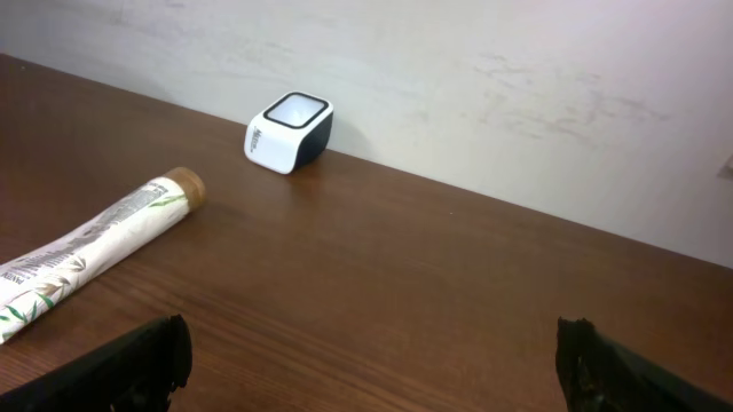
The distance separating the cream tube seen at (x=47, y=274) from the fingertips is 29.1 cm.
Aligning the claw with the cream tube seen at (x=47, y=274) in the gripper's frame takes 23.3 cm left and 8.7 cm down.
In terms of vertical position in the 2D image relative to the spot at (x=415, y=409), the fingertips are further up.
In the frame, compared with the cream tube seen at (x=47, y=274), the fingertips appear lower.
